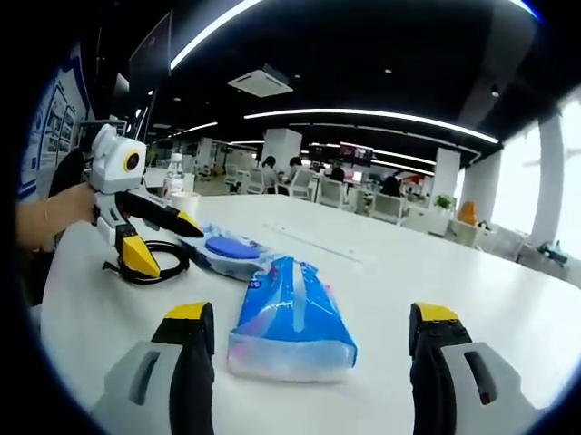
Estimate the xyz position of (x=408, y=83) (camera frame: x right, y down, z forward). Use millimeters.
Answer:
(1615, -2189, 2161)

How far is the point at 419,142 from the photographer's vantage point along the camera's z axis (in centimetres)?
423.8

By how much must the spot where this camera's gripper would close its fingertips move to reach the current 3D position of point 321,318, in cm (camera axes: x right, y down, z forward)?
(-0.1, 1.9, 0.4)

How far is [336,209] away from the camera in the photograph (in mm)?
1039

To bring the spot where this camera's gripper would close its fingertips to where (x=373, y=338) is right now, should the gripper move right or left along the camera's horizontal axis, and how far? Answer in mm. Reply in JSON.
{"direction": "right", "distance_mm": 66}

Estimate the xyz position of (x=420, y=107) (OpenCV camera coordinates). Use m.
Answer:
(2.153, -2.164, 2.717)

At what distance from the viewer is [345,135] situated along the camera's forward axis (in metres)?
4.842

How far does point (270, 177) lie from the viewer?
3.571 metres

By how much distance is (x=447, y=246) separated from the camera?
666mm

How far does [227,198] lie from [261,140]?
4.712m

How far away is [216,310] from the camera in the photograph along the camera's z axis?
188 mm

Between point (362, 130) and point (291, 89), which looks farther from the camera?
point (362, 130)

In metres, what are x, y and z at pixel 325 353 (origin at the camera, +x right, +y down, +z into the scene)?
(0.014, 0.103, 0.122)

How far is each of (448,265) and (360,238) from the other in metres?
0.296

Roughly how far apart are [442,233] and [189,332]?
3428 millimetres

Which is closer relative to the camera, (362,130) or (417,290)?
(417,290)

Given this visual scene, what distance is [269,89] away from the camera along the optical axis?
10.233ft

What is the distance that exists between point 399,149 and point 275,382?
212.79 inches

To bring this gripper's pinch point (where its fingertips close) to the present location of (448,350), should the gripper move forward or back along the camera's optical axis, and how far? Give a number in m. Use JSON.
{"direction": "back", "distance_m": 0.079}

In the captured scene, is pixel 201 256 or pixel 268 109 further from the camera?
pixel 268 109

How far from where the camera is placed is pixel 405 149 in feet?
14.482

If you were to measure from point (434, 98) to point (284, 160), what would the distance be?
12.627 ft

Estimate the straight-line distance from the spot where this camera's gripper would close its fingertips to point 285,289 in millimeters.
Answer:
39

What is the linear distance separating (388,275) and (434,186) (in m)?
4.936

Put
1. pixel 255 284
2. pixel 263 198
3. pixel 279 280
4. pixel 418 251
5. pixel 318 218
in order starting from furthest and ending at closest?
pixel 263 198
pixel 318 218
pixel 418 251
pixel 255 284
pixel 279 280

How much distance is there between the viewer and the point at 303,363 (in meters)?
0.123

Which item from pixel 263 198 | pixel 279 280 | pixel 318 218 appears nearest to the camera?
pixel 279 280
